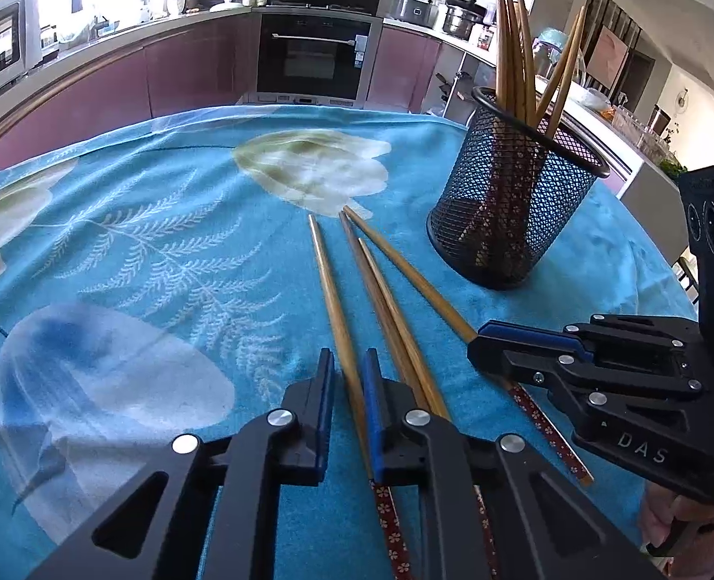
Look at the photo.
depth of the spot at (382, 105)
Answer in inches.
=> 82.6 in.
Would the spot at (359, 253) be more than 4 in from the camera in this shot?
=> Yes.
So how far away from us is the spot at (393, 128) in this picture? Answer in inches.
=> 11.3 in.
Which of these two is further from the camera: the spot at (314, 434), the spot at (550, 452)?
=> The spot at (550, 452).
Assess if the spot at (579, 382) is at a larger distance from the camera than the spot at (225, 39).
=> No.
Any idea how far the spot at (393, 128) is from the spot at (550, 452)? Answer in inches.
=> 12.1 in.
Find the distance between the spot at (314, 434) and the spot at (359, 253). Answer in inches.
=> 4.5 in.
